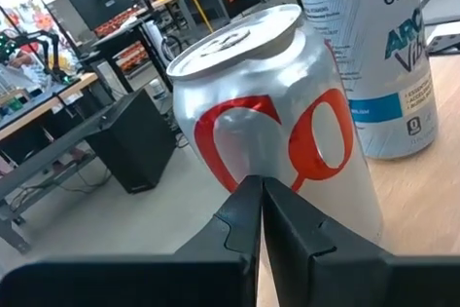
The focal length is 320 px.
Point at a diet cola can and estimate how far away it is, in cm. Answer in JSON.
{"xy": [278, 123], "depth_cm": 10.2}
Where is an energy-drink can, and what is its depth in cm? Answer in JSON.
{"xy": [375, 44], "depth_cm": 15.8}
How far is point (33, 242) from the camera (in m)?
2.398
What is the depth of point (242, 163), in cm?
10.8
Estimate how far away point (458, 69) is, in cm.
24.6
